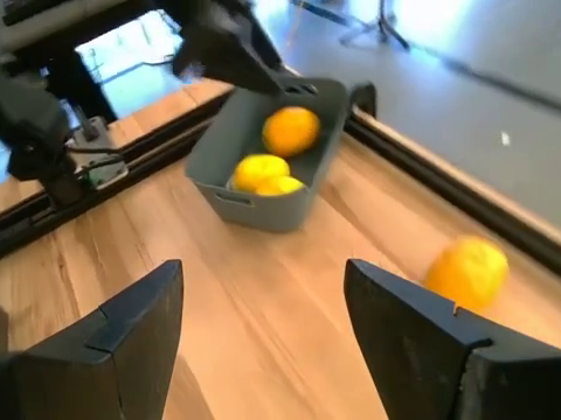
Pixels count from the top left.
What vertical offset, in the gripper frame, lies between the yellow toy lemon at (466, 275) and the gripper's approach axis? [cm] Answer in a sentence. Offset is 9.9cm down.
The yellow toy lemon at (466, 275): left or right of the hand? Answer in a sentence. That's right.
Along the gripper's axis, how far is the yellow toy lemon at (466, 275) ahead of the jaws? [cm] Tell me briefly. Roughly 17.1cm ahead of the tips.
